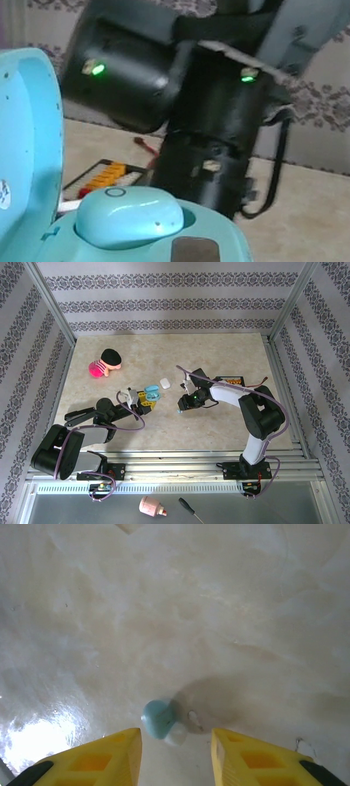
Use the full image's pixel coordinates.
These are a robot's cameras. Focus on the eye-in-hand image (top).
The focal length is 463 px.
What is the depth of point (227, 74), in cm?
26.0
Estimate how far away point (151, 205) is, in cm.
8.8
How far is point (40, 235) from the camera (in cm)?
9.4
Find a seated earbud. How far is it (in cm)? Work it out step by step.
Location: (127, 215)
Edges: (76, 217), (183, 217)
Size in pixels = 183 - 76 = 107 px
Actual size ≈ 2.0 cm
Depth = focal length × actual size / size in pixels = 463 × 2.0 / 107 = 8.7 cm
